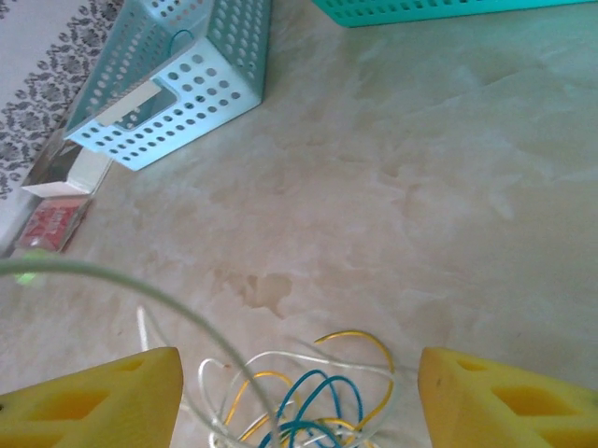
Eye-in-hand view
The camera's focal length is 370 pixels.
Q: If the gripper is at the image centre, which way, right or left, must it move in the image to get away from the light blue basket seen at column 179, row 70?
(a) left
(b) right
A: b
Q: If one arm comes in from the left edge of the photo and another from the right, which arm is nearer to the light blue basket seen at column 179, row 70, right or left?
(a) right
(b) left
A: b
